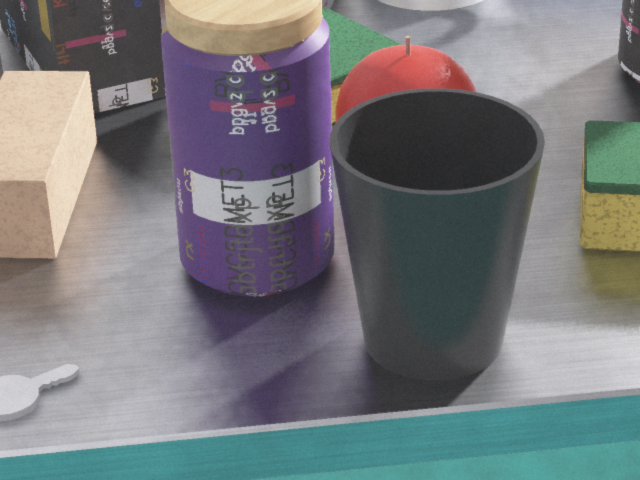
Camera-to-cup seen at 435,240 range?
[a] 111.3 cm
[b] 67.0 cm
b
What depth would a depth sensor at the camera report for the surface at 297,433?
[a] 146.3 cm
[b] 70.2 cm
b
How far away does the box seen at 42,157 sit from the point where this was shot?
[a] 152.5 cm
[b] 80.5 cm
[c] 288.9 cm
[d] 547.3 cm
b
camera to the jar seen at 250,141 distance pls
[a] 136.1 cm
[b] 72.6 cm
b
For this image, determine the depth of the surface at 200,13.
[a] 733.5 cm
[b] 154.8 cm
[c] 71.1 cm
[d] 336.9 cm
c
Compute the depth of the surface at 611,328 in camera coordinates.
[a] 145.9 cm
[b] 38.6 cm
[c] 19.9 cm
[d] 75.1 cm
d
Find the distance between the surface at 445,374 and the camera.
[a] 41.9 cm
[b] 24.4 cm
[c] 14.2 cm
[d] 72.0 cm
d
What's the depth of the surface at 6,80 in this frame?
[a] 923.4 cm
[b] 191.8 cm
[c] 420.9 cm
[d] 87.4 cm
d
